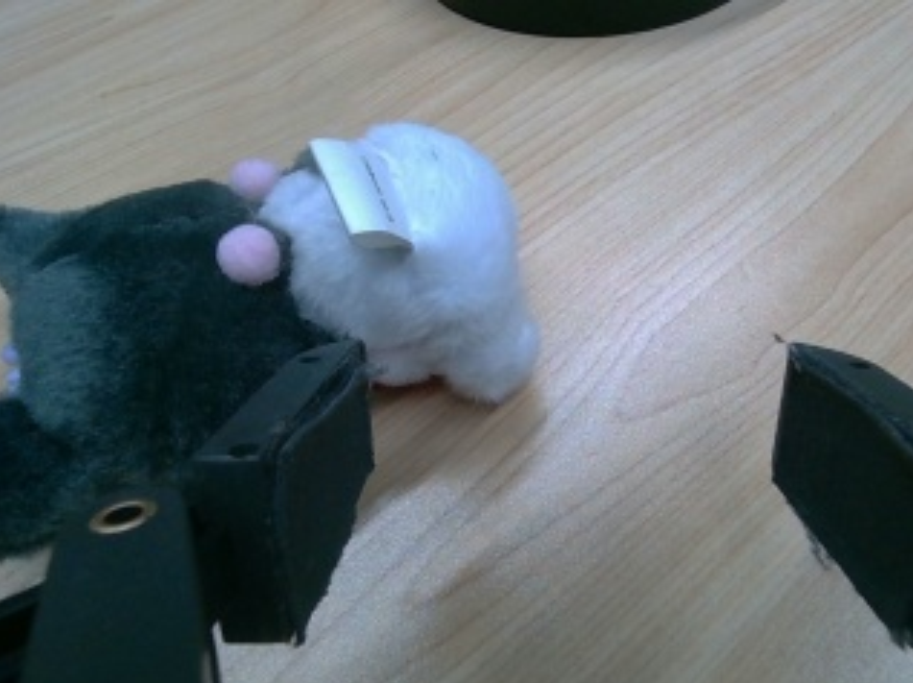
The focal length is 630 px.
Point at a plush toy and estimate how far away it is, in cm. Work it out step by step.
Pixel: (424, 298)
Endpoints: (243, 226), (518, 275)
Size in the image = √((518 − 243)² + (275 − 226)²) = 279 px
Physical size ≈ 5.0 cm
Distance from the camera = focal length × physical size / size in the image = 630 × 5.0 / 279 = 11.3 cm
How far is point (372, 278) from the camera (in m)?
0.110
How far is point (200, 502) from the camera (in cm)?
6.6
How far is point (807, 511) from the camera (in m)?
0.091
